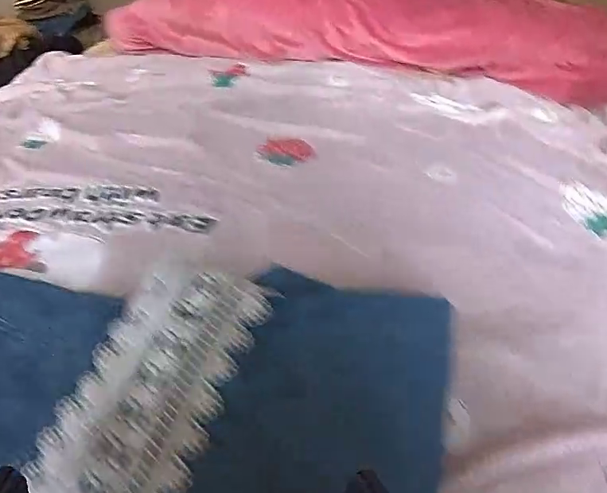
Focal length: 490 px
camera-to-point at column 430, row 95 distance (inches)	25
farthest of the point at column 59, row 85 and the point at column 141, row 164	point at column 59, row 85
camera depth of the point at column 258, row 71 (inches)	26
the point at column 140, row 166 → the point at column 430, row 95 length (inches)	16
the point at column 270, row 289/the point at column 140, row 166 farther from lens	point at column 140, row 166
